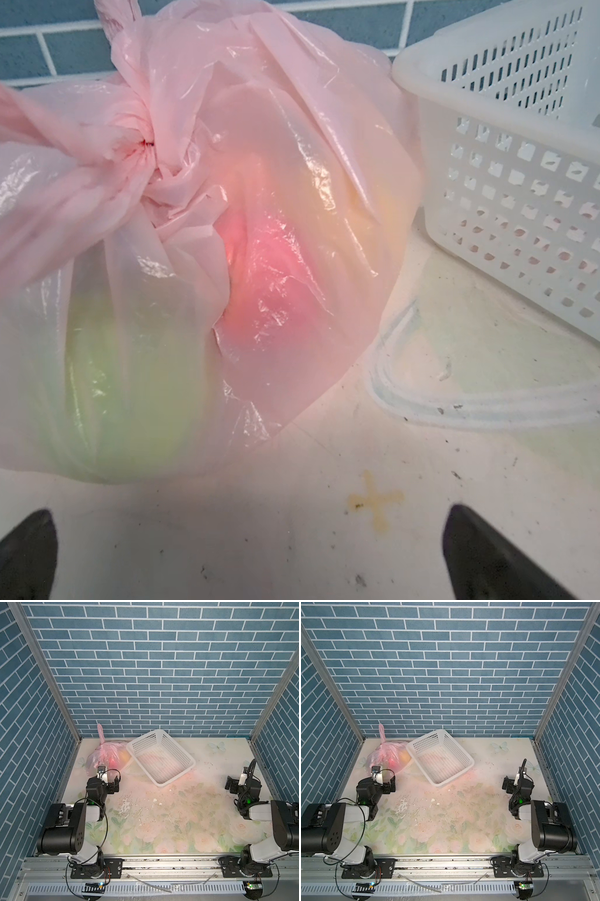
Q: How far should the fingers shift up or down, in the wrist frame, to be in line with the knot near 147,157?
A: 6.4 cm up
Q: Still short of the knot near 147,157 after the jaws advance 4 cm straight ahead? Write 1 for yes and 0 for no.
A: 1
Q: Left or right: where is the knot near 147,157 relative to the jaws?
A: left
